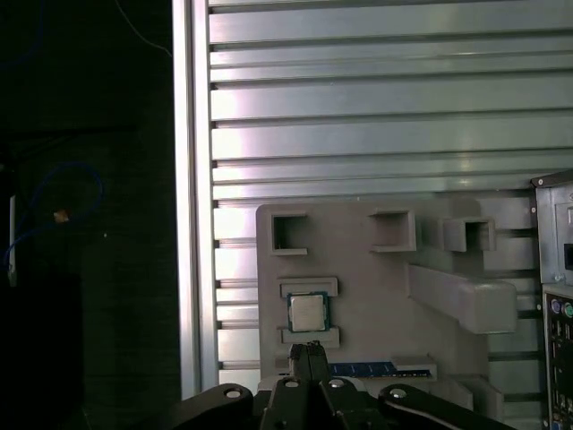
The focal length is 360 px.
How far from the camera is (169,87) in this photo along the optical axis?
1221 mm

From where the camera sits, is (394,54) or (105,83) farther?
(105,83)

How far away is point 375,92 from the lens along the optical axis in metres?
0.353

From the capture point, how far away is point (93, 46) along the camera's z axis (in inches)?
48.66

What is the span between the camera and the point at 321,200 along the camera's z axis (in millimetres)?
351

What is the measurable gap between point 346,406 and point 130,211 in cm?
125.1

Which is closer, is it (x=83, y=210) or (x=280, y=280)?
(x=280, y=280)

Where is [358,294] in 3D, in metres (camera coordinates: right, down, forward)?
(0.069, 0.072, 0.339)

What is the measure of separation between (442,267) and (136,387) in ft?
3.920

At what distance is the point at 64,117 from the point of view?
1229 mm

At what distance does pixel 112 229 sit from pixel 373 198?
3.625 ft

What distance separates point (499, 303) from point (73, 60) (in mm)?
1485

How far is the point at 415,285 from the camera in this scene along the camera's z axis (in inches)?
12.57

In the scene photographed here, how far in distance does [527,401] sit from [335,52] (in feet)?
1.283

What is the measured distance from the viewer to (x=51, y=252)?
1.212 m

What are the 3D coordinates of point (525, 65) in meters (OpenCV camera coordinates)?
(0.240, -0.154, 0.351)

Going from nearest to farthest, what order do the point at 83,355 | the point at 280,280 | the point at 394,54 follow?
the point at 280,280 < the point at 394,54 < the point at 83,355

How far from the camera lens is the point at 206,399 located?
0.101 meters

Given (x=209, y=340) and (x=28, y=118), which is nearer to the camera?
(x=209, y=340)

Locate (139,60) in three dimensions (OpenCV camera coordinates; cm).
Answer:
(-51.7, -55.6, 122.8)

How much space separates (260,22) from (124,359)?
1.196 m

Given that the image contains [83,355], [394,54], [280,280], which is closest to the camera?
[280,280]

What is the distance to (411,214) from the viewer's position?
0.303 metres
